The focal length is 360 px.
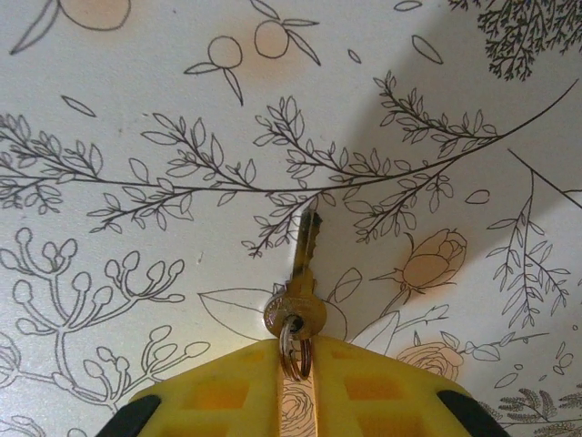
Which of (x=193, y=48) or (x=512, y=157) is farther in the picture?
(x=512, y=157)

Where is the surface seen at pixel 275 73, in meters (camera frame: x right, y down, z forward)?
(-0.003, -0.028, 0.070)

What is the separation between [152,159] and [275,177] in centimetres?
2.5

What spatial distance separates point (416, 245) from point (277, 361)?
0.045 metres

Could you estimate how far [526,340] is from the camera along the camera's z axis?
0.374 ft

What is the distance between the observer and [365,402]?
0.060m

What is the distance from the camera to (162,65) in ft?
0.212

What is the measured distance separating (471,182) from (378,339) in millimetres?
49

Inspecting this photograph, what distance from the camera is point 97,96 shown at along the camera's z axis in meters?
0.064

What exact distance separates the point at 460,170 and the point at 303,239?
0.042 m

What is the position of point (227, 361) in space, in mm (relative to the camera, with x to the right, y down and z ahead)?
(-14, 31, 76)

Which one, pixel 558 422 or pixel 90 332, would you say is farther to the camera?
pixel 558 422

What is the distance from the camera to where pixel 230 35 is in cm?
6.6

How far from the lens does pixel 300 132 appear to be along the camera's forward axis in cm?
7.5

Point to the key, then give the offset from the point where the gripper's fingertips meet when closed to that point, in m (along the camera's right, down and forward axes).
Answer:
(301, 291), offset (0.001, -0.018, -0.007)

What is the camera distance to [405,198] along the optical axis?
8.6 centimetres

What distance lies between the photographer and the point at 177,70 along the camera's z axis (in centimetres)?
6.6

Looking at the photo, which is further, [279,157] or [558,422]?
[558,422]
